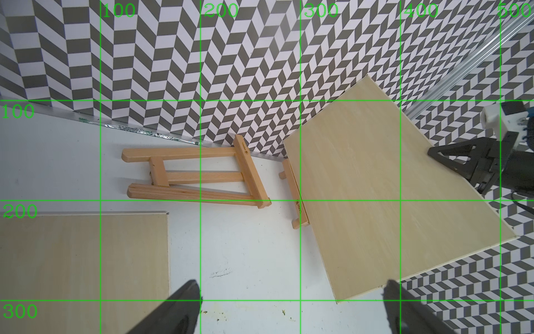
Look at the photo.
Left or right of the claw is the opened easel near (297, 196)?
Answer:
right
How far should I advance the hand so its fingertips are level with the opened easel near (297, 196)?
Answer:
15.1 inches
